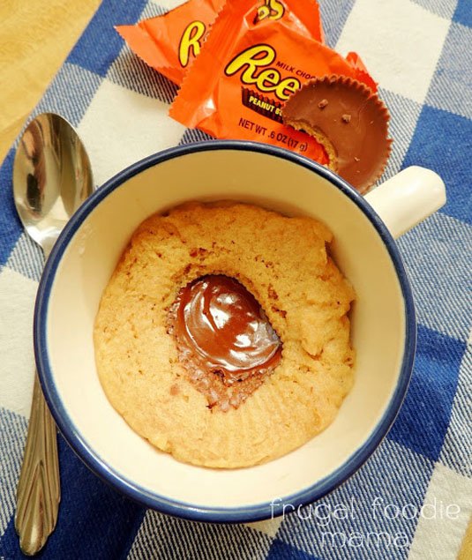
how wide the white mug near x=352, y=257 is, in inches?
4.6
how wide the blue rim on mug near x=182, y=505 is, in inches?
4.3
how wide the spoon bowl near x=50, y=176 is, in inches?
1.1
how wide the peanut butter mug cake is, in inches?
3.3
